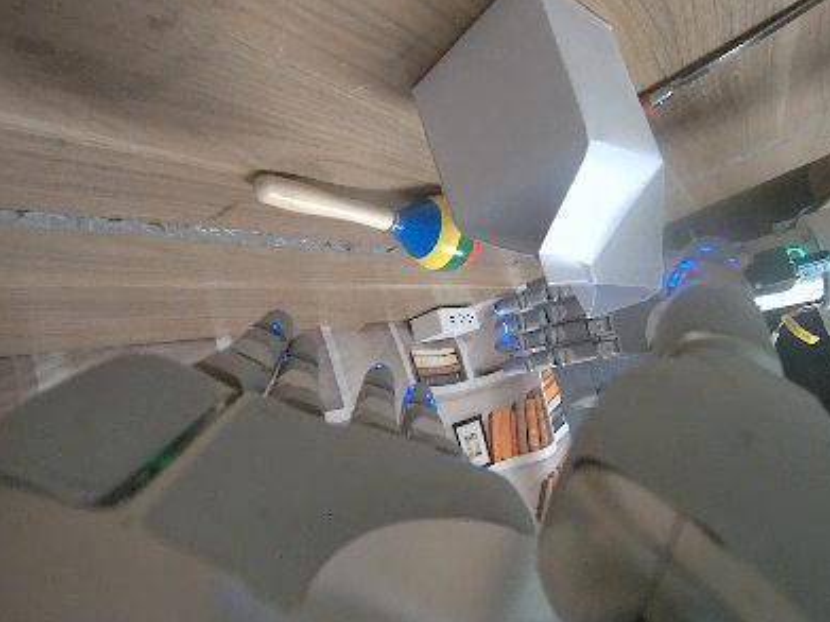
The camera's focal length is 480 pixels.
A grasp on the carton requires a jaw opening of about 9.1 centimeters.
The carton has a depth from the camera of 18.5 centimeters.
